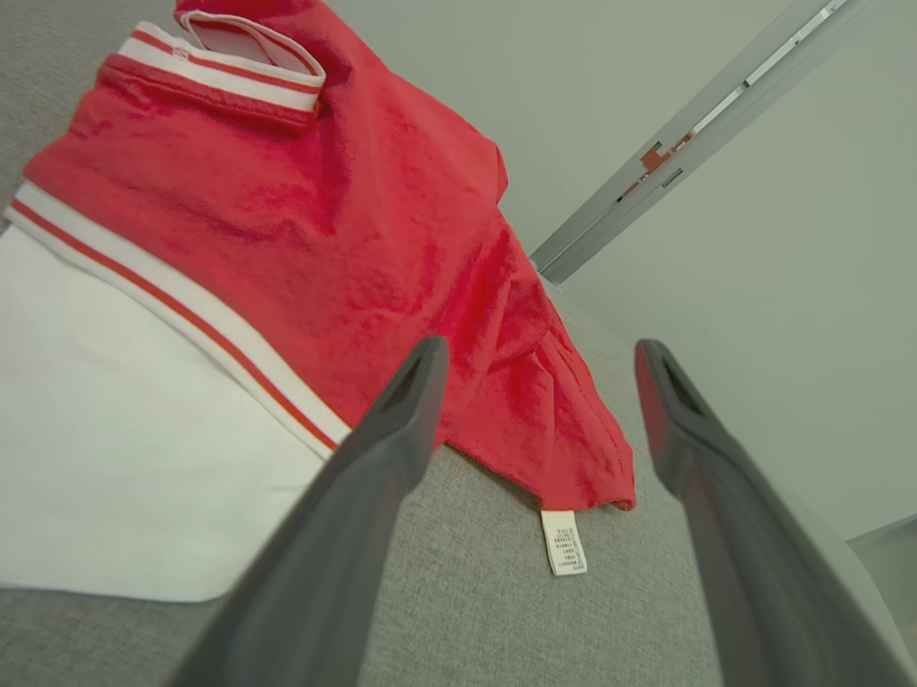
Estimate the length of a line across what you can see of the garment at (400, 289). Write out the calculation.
True size ≈ 31.1 cm
Edge pixels: (103, 64), (630, 463)
Apparent size = √((630 − 103)² + (463 − 64)²) = 661 px
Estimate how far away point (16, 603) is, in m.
0.112
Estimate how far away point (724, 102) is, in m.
0.605
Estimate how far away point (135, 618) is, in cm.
12.6
